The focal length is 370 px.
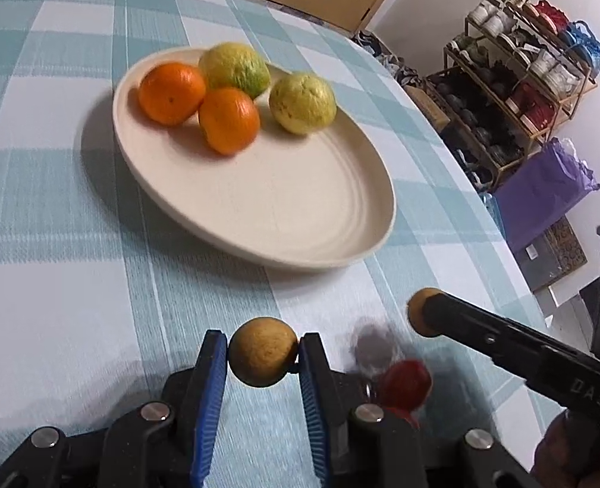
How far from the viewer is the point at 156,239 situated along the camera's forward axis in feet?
0.56

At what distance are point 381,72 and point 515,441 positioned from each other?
1.720 ft

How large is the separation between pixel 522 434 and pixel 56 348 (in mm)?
343

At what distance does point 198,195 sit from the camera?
0.19m

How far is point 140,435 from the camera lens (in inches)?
2.54

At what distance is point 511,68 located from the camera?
55.98 inches

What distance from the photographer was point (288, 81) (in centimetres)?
24.4

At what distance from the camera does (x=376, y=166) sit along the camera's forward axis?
0.28 metres

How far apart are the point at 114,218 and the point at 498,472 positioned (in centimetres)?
18.1

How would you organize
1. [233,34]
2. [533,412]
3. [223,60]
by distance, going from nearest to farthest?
[223,60] → [533,412] → [233,34]

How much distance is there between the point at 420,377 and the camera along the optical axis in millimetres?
182

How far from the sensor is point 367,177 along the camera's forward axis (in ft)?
0.92

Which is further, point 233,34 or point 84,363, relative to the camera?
point 233,34

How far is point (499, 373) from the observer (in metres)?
0.26

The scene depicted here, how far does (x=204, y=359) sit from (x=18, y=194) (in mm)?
131

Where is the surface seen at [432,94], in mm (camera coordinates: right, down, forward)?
(695, -761, 1680)

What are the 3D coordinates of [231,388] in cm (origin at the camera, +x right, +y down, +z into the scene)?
(-2.9, 6.3, 15.0)

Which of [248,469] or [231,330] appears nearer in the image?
[248,469]

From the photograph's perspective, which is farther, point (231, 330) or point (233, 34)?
point (233, 34)

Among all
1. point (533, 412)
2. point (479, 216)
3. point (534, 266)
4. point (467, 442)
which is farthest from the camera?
point (534, 266)

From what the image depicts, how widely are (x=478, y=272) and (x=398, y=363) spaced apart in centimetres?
18.8

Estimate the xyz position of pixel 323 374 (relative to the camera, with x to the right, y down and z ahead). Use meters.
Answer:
(0.007, 0.035, 0.095)

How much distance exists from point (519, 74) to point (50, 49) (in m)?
1.86
